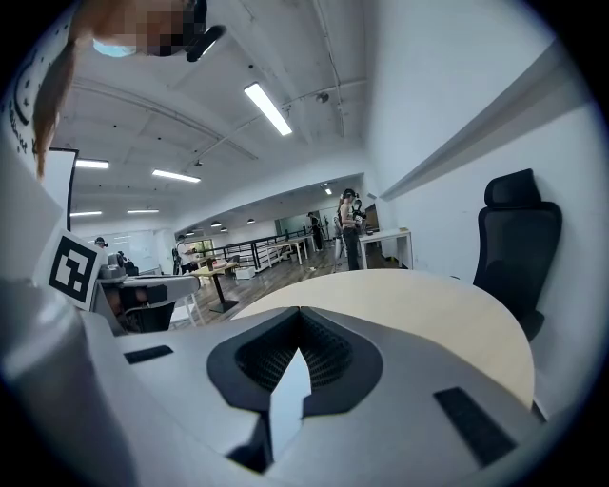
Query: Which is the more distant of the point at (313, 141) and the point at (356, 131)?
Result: the point at (313, 141)
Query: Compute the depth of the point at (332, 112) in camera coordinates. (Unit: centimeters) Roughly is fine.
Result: 229 centimeters
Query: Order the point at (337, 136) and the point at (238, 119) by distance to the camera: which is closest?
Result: the point at (238, 119)
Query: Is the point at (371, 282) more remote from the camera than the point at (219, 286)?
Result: no
